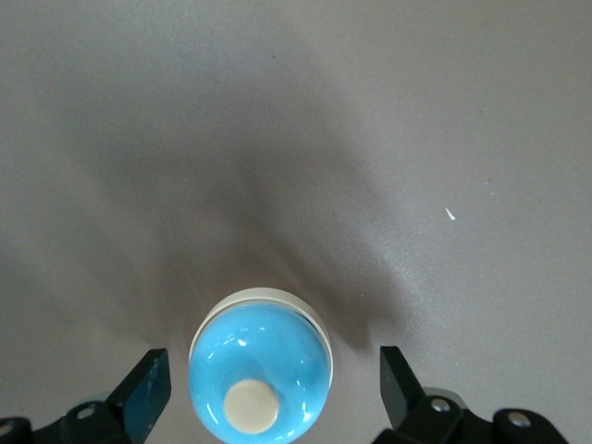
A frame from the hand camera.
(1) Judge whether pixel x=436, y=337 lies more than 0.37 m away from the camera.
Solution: no
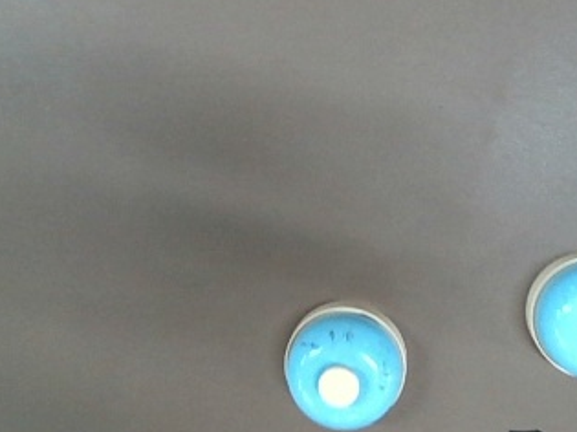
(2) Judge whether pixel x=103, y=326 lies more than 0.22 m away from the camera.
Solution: yes
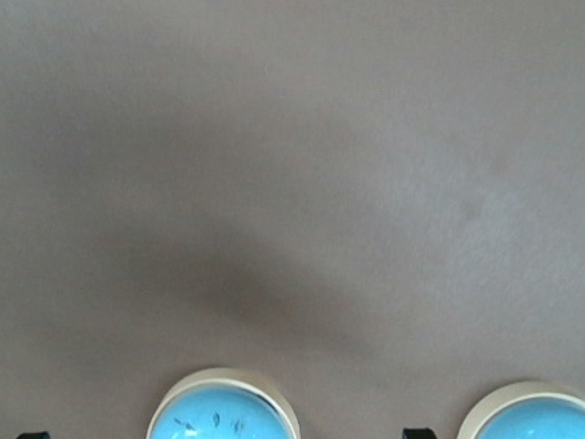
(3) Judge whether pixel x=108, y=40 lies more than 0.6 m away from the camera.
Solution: no
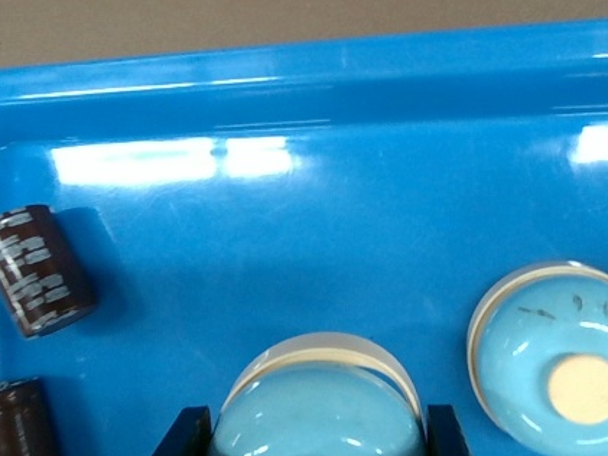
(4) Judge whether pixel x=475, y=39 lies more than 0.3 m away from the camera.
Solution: no
